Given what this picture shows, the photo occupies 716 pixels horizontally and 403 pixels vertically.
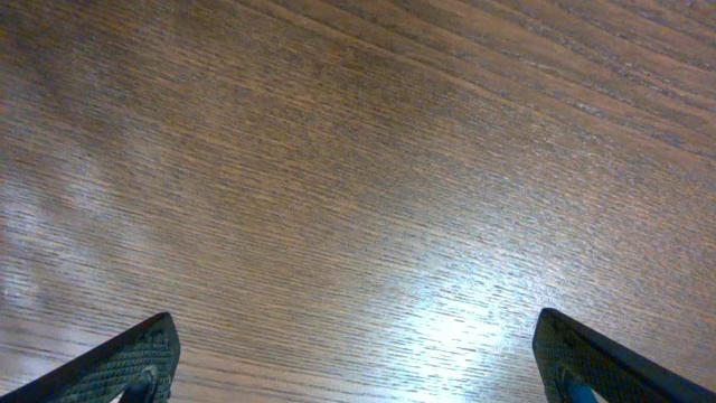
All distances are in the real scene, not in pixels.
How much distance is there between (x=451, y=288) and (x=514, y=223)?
0.121 ft

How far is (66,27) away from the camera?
0.374 ft

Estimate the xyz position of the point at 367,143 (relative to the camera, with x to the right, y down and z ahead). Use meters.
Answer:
(0.003, -0.021, 0.130)

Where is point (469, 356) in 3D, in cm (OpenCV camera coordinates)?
(5.0, 7.0, 16.5)

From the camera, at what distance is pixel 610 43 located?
121mm

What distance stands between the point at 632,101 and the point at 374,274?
11.4 cm

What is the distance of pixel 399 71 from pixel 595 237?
10.4 cm

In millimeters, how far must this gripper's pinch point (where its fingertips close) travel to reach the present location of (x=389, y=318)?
65

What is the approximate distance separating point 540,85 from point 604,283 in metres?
0.09

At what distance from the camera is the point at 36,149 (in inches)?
4.99

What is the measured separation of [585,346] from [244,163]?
114 mm

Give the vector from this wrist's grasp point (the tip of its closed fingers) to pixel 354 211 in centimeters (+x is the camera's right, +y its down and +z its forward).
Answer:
(-0.1, -3.0, 4.4)

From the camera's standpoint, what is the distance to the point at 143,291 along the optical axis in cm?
14.8

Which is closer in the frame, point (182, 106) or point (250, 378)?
point (182, 106)

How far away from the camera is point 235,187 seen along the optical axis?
0.13 meters

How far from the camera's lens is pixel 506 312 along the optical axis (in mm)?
157

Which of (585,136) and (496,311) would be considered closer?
(585,136)

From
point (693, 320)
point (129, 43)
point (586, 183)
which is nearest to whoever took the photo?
point (129, 43)

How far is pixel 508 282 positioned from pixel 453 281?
0.02m

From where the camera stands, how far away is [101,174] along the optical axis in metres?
0.13

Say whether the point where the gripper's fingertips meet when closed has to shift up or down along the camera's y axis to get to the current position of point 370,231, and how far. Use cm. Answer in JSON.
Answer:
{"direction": "up", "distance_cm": 2.3}

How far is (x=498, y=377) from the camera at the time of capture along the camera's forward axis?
0.559 ft

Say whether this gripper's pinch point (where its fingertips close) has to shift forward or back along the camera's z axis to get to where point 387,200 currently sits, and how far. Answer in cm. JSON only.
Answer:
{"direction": "forward", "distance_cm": 4.3}

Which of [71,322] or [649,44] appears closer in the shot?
[649,44]

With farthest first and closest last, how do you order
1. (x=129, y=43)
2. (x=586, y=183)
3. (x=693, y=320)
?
(x=693, y=320)
(x=586, y=183)
(x=129, y=43)

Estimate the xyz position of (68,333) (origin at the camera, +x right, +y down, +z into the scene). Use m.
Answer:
(-0.124, 0.056, 0.153)

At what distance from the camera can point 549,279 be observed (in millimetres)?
152
